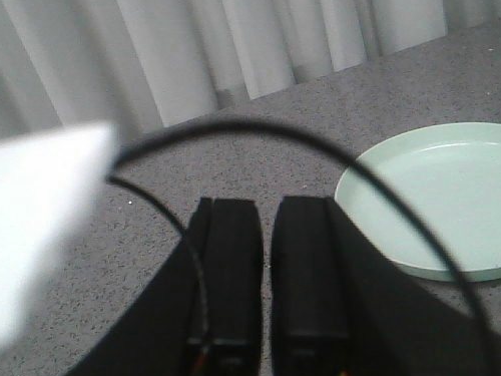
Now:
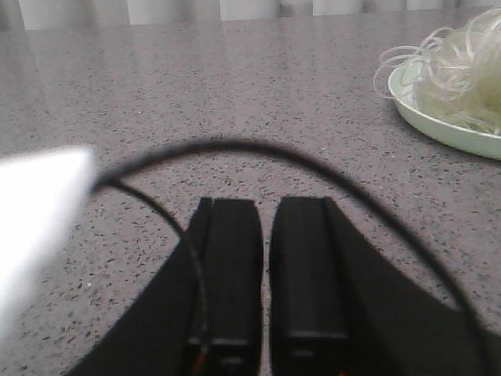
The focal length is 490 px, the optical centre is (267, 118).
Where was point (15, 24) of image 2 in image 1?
out of view
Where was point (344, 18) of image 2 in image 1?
[279, 97]
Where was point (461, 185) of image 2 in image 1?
hidden
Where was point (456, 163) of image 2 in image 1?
hidden
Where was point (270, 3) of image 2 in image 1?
[206, 98]
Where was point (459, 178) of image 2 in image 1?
hidden
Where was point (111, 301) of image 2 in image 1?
out of view
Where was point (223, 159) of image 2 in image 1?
hidden
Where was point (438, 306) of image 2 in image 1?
on the gripper
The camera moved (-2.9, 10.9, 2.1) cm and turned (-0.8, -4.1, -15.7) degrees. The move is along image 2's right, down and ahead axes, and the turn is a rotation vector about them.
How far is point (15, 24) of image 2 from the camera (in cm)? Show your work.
Match in image 1: out of view, so can't triangulate
Depth ≈ 72.8 cm
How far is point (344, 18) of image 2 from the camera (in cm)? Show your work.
Match in image 1: (279, 97)
Lens distortion: small
With the camera's turn undone = (279, 97) rotated by (0.8, 4.1, 15.7) degrees = (320, 99)
Shift in y = 99 - 18 = 81 px
Pixels from centre = 99 - 118 = -19 px
Depth = (focal length × move down - pixels from centre × move ahead) / shift = (490 × 10.9 - (-19) × 2.1) / 81 = (5341 - (-39.9)) / 81 = 5380.9 / 81 = 66.4 cm
